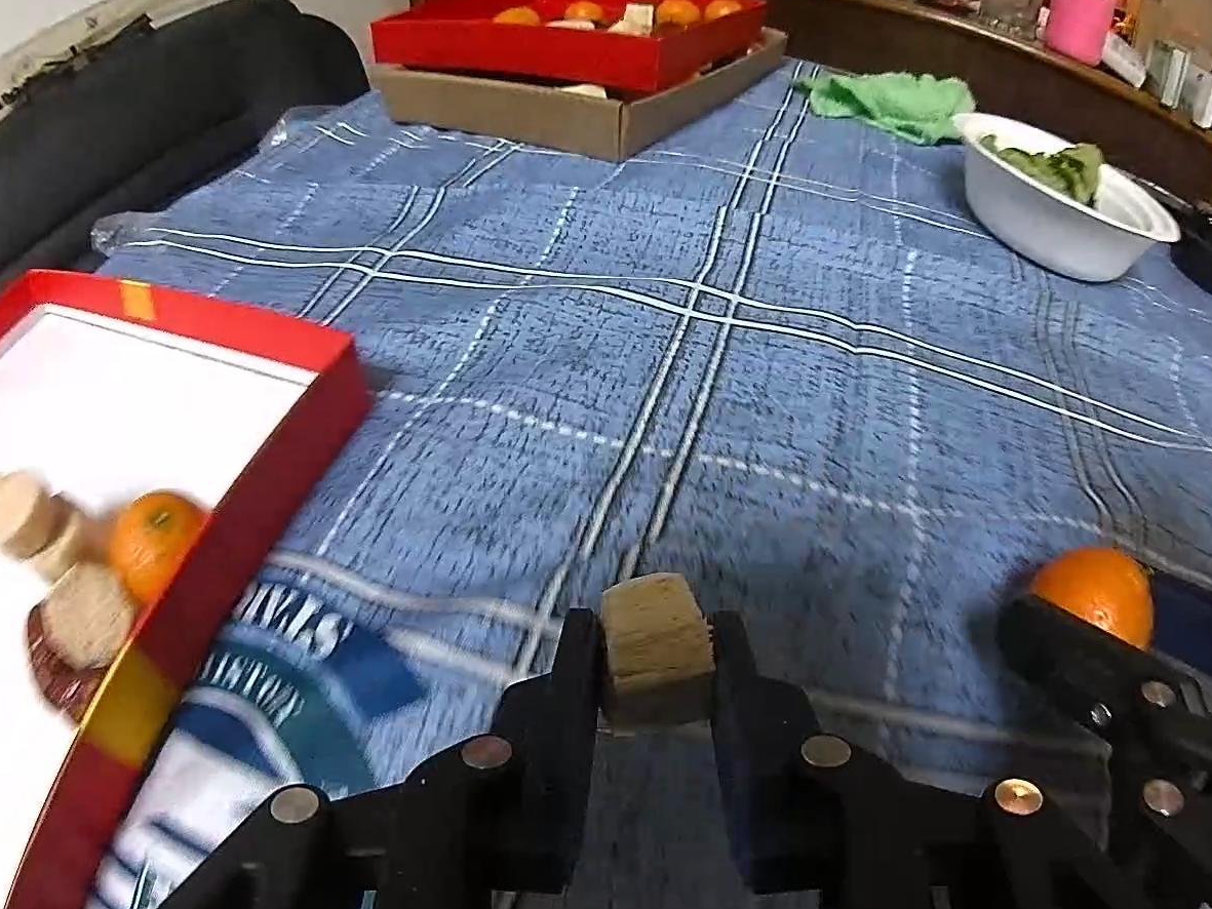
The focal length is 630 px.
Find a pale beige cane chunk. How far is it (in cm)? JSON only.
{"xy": [661, 651], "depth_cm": 10.4}
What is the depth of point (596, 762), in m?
0.129
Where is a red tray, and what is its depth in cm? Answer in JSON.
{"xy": [450, 32], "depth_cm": 33.5}
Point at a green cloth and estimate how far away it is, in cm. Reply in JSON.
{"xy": [911, 106], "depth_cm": 40.3}
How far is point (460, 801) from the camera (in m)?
0.068
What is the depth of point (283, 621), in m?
0.145
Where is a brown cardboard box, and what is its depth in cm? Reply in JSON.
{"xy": [541, 115], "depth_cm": 33.0}
